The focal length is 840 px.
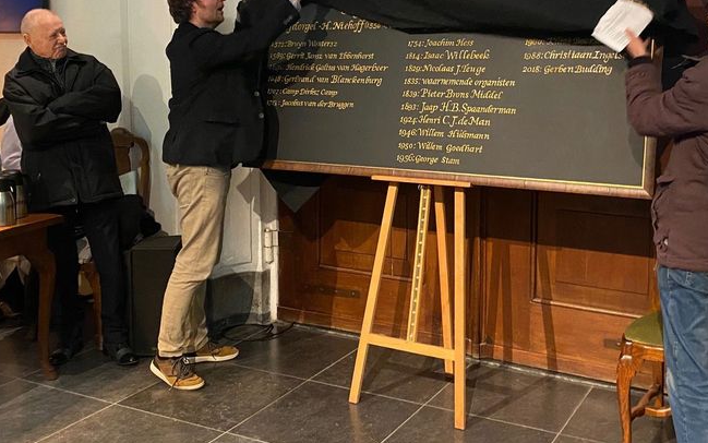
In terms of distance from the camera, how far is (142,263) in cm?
415

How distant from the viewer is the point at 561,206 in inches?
148

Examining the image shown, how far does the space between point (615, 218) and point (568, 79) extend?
2.59 feet

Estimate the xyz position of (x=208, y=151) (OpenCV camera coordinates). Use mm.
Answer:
(-630, -307, 3723)

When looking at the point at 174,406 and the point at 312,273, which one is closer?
the point at 174,406

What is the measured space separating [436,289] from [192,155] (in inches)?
54.0

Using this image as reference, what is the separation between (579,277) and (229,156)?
5.46ft

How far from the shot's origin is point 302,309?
4643mm

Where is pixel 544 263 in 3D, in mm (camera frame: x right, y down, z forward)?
(883, 194, 3834)

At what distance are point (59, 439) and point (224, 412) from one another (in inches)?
24.9

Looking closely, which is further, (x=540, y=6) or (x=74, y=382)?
(x=74, y=382)

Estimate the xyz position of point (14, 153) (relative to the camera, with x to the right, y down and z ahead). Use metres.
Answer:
(-1.75, -0.35, 4.49)

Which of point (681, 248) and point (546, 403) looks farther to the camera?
point (546, 403)

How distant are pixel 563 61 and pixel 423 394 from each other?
5.06 ft

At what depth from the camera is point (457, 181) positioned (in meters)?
3.35

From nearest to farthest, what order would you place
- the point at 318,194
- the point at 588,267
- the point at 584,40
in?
the point at 584,40, the point at 588,267, the point at 318,194

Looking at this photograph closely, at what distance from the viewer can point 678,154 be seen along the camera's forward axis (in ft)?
8.04

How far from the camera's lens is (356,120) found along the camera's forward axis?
369cm

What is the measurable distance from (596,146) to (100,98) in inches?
88.1

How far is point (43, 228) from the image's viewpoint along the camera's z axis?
3.77 m

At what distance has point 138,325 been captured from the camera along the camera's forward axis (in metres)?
4.17

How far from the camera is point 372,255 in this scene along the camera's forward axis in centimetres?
435

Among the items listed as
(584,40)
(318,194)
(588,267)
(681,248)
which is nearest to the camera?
(681,248)
